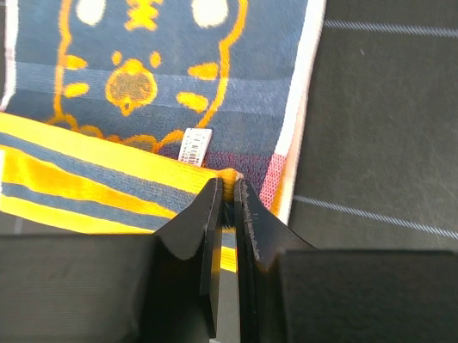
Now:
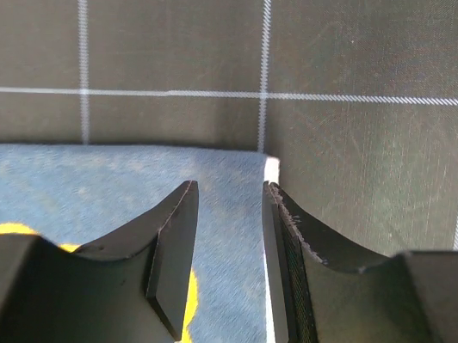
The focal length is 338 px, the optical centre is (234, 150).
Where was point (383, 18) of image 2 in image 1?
out of view
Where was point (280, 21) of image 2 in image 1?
out of view
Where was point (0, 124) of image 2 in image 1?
out of view
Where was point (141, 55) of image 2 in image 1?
out of view
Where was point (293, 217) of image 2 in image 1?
on the gripper
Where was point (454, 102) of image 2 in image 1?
out of view
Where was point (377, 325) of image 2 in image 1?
on the gripper
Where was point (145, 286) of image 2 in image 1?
on the gripper
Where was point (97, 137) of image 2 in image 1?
out of view
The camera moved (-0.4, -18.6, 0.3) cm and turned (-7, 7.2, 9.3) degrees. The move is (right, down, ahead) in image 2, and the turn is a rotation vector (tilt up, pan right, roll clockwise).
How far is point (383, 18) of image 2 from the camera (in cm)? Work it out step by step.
Match in image 1: out of view, so can't triangulate
Depth by eye ≈ 16.5 cm
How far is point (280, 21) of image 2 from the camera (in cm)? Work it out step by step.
Match in image 1: out of view, so can't triangulate
Depth by eye ≈ 17.5 cm
